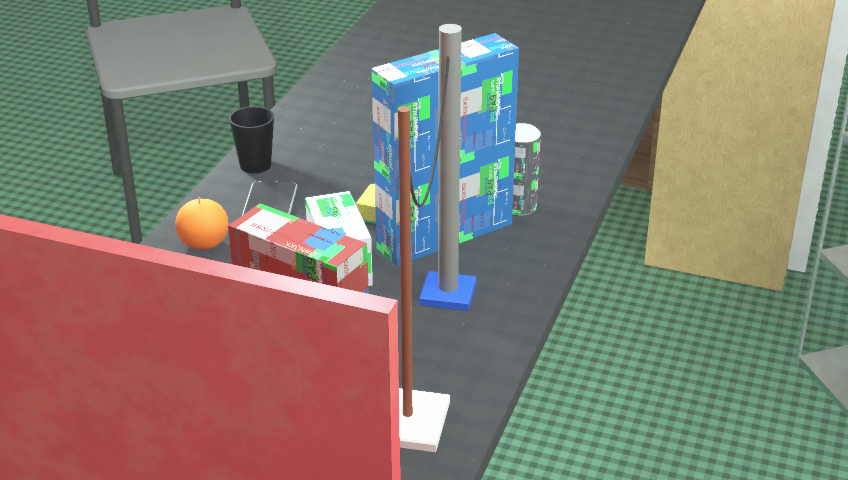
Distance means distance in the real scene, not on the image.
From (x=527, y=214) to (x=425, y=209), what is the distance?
0.657 feet

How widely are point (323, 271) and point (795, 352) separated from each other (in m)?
1.871

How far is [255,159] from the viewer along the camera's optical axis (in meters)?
2.085

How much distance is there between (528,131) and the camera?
1.939 m

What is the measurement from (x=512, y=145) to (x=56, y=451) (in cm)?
83.5

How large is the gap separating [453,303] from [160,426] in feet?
2.048

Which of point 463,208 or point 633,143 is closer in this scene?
point 463,208

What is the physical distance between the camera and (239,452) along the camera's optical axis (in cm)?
122.6

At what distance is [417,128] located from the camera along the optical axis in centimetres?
178.5

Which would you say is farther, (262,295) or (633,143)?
(633,143)

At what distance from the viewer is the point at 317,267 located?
153.5cm

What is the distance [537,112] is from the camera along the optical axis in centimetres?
227.1

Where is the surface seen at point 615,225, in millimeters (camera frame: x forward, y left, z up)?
(3564, -515, 39)

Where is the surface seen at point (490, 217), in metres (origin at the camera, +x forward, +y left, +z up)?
(1.944, -0.098, 0.033)

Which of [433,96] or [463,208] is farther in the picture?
[463,208]

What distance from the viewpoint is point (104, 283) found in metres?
1.170

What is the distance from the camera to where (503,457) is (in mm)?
2813
